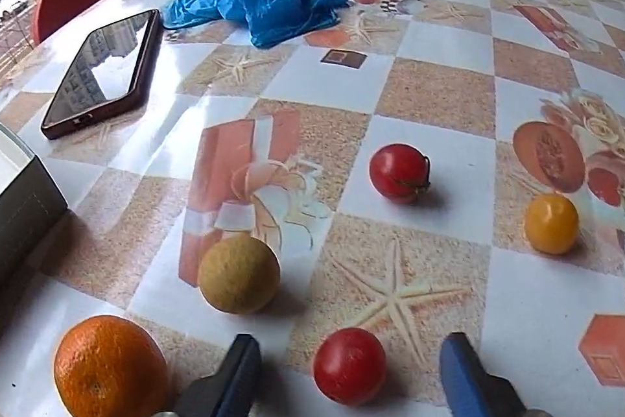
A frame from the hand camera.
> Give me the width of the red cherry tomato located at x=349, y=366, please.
2.1 centimeters
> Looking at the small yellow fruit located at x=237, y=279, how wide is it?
2.6 centimeters
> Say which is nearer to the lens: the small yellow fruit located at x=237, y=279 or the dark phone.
the small yellow fruit
